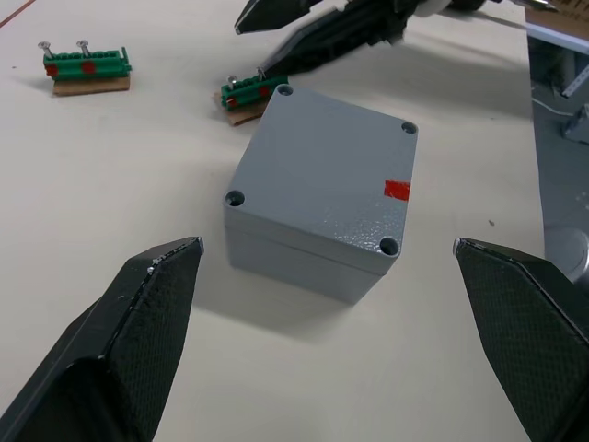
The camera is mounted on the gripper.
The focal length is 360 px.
> Would you mind estimating how wide the grey box is? No need to be exact. Tell me briefly.
The span of the grey box from edge to edge is 7 centimeters.
> 5 centimeters wide hole, the flat grey lid pass or not
True or false?
false
